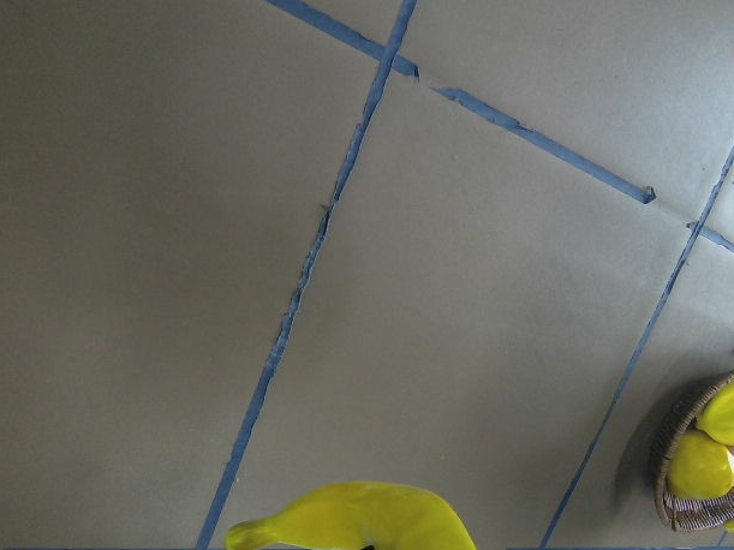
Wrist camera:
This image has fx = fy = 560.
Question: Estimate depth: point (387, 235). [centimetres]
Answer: roughly 41.6 centimetres

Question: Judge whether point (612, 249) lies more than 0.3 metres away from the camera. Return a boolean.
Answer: true

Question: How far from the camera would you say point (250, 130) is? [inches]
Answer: roughly 13.8 inches

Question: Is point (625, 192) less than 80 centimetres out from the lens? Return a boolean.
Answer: true

